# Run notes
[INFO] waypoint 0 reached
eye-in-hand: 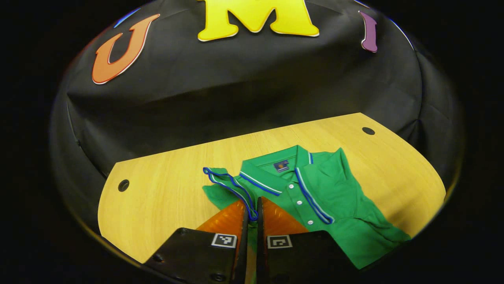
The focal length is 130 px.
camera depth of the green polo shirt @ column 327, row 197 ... 0.151 m
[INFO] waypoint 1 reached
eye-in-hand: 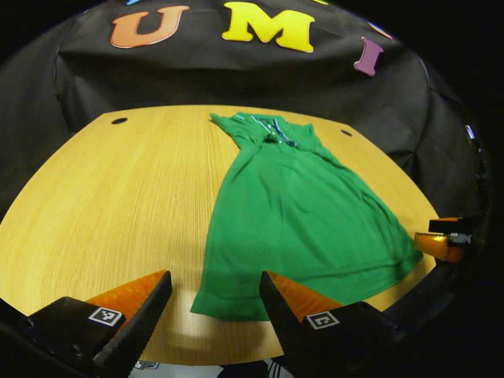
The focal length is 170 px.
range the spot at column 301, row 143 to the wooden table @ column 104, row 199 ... 0.427 m
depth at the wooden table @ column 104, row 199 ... 0.177 m
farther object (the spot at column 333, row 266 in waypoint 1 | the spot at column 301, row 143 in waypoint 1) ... the spot at column 301, row 143 in waypoint 1
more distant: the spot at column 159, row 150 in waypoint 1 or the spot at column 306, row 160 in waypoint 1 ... the spot at column 306, row 160 in waypoint 1
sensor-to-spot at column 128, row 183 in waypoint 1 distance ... 0.211 m
